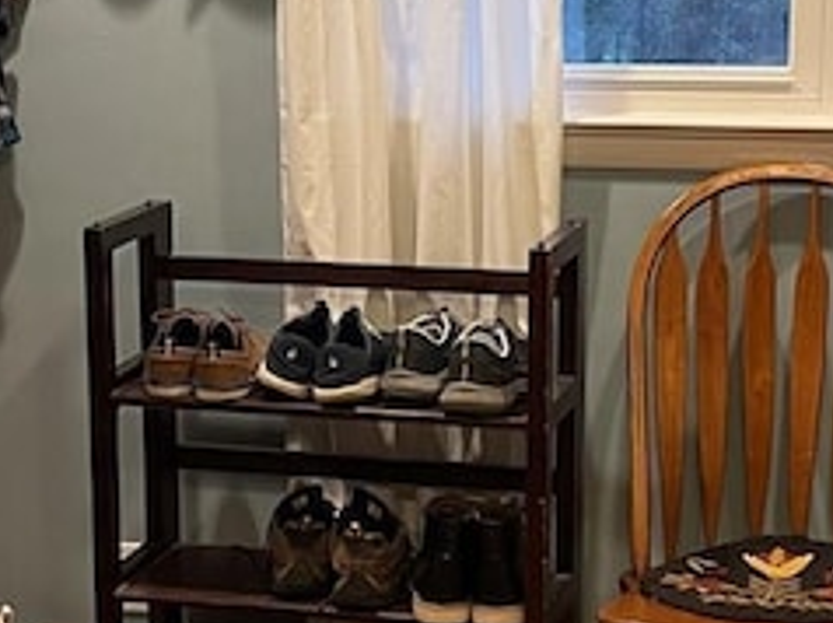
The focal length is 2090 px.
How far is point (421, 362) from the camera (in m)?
3.18
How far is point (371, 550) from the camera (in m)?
3.17
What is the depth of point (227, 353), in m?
3.23
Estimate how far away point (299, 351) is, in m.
3.18
